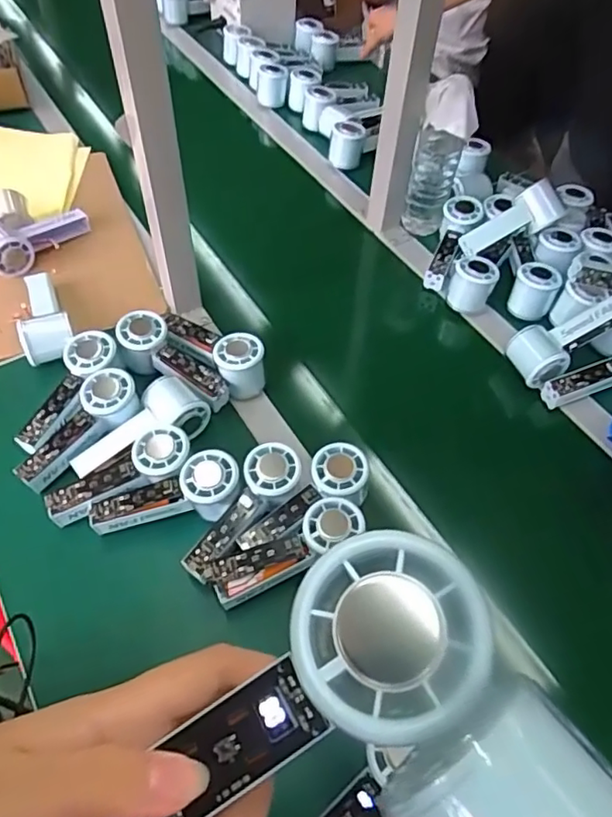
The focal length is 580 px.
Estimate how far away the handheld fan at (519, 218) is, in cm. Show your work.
Edge pixels: (464, 255), (556, 193)
True span ~ 15.6 cm
Apparent span = sqrt((556 - 464)**2 + (255 - 193)**2) = 111 px
Depth = focal length * true span / apparent span = 580 * 15.6 / 111 = 81.5 cm
